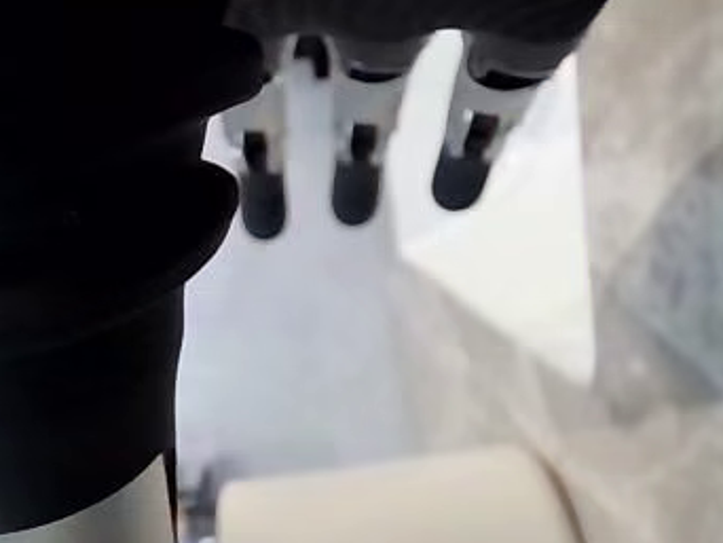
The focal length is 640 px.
When the spot at pixel (381,142) and the spot at pixel (400,5) are compared by camera distance, the farther is the spot at pixel (381,142).
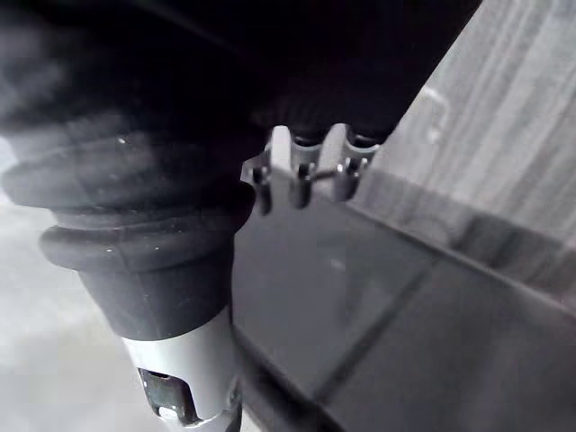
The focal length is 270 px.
When the spot at pixel (137,256) and the spot at pixel (436,90) are compared by camera distance, the farther is the spot at pixel (436,90).
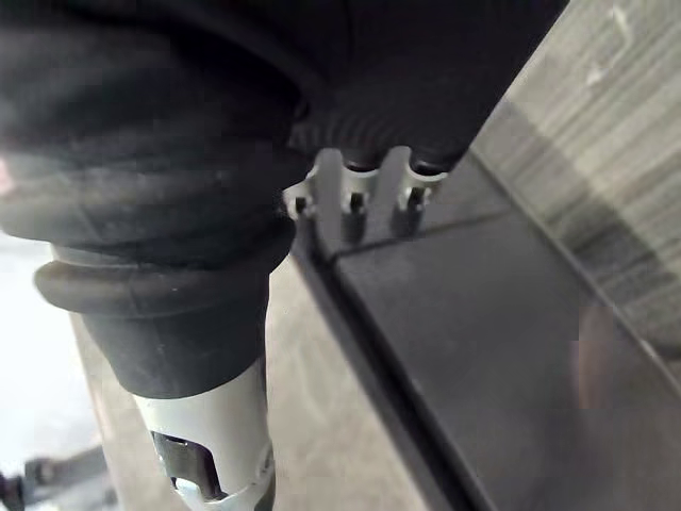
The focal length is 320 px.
When the spot at pixel (391,124) and the spot at pixel (67,456) are compared by camera distance, the farther is the spot at pixel (67,456).
